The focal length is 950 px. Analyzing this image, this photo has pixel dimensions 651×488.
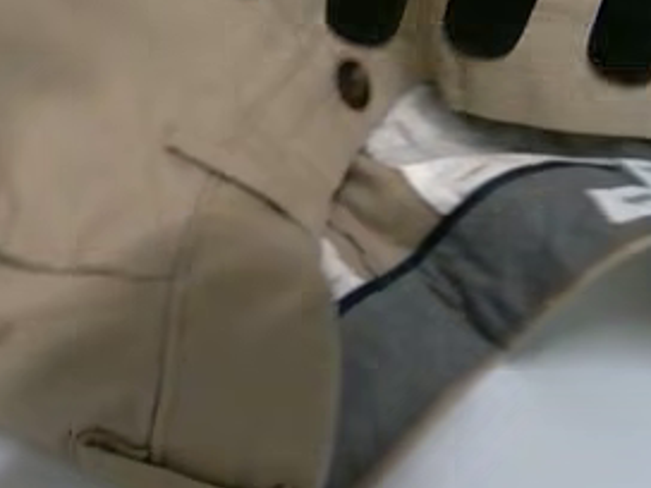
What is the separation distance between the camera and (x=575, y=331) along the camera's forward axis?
356mm

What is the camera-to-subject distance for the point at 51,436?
8.78 inches

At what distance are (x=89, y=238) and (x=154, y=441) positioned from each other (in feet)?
0.217

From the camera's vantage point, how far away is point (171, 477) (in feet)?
0.751

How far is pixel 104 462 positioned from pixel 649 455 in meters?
0.191

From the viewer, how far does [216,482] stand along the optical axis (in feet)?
0.774

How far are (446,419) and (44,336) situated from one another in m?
0.126

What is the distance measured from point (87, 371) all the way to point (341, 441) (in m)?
0.075

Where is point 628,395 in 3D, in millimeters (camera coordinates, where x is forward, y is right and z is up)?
(343, 106, -54)

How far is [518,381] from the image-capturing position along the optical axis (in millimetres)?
321

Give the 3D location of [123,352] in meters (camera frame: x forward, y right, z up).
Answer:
(0.247, -0.054, -0.029)

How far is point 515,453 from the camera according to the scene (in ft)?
0.970

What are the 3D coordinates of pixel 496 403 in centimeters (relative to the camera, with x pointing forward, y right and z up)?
(30.9, 5.5, -5.2)

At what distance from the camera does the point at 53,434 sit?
8.79 inches

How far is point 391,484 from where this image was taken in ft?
0.866

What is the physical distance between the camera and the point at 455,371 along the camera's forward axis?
1.001 feet
